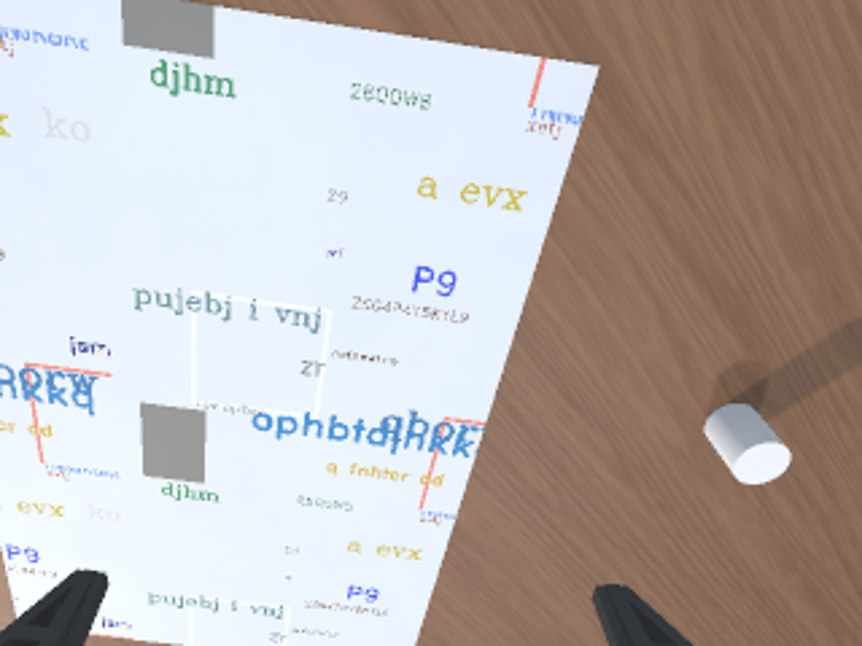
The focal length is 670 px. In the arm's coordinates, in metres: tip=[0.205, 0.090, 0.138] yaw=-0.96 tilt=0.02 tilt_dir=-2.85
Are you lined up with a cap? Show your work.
Cap: pixel (747, 445)
Where the gripper would land: (357, 312)
Error right in the picture: about 0.143 m
Error up in the picture: about -0.038 m
Picture right, in the arm's axes = (cos(yaw), sin(yaw)) = (cos(-0.96), sin(-0.96)) = (0.574, -0.819)
Picture up, in the arm's axes = (-sin(yaw), cos(yaw)) = (0.819, 0.574)
Move = error right * picture right + error up * picture up = 0.143 * (0.574, -0.819) + (-0.038) * (0.819, 0.574) = (0.051, -0.139) m
Target = tip + move = (0.205, 0.090) + (0.051, -0.139) = (0.256, -0.049) m
Length of the move = sqrt(0.051^2 + (-0.139)^2) = 0.148 m
Lined up (within 0.02 m)? 0.148 >= 0.02, so no
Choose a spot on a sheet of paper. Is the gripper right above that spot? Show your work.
Sheet of paper: pixel (224, 292)
Where the gripper would land: (357, 312)
Error right in the picture: about -0.047 m
Error up in the picture: about 0.007 m
Picture right, in the arm's axes = (cos(yaw), sin(yaw)) = (cos(-0.96), sin(-0.96)) = (0.574, -0.819)
Picture up, in the arm's axes = (-sin(yaw), cos(yaw)) = (0.819, 0.574)
Move = error right * picture right + error up * picture up = -0.047 * (0.574, -0.819) + 0.007 * (0.819, 0.574) = (-0.021, 0.043) m
Target = tip + move = (0.205, 0.090) + (-0.021, 0.043) = (0.184, 0.133) m
Length of the move = sqrt((-0.021)^2 + 0.043^2) = 0.048 m
Lined up (within 0.02 m)? 0.048 >= 0.02, so no
